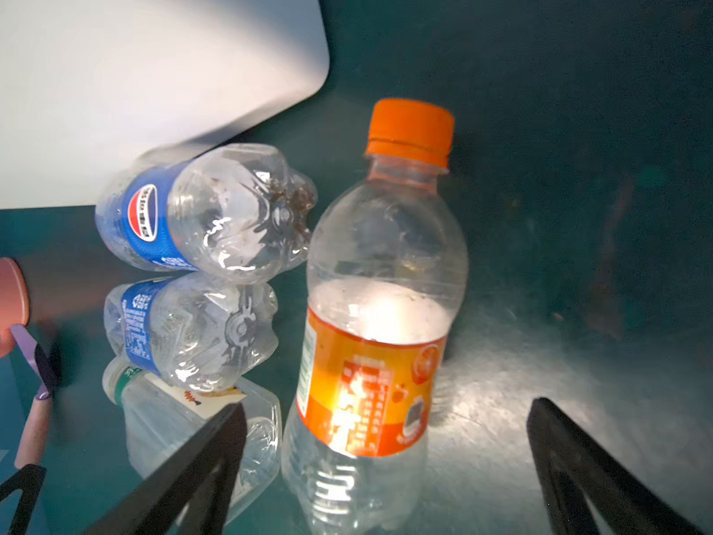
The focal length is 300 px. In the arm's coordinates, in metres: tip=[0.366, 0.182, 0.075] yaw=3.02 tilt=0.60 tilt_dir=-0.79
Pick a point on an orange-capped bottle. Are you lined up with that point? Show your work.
Orange-capped bottle: at (378, 324)
Going straight down, the gripper lands at: (383, 406)
Error right in the picture ≈ -0.002 m
Error up in the picture ≈ 0.027 m
Picture right, in the arm's axes = (cos(yaw), sin(yaw)) = (cos(3.02), sin(3.02)) = (-0.993, 0.121)
Picture up, in the arm's axes = (-sin(yaw), cos(yaw)) = (-0.121, -0.993)
Move = error right · picture right + error up · picture up = -0.002 · (-0.993, 0.121) + 0.027 · (-0.121, -0.993) = (-0.001, -0.027) m
New position = tip + move = (0.366, 0.182) + (-0.001, -0.027) = (0.365, 0.155) m
Distance to move = √((-0.001)² + (-0.027)²) = 0.027 m
Lined up (within 0.02 m)? 0.027 ≥ 0.02, so no
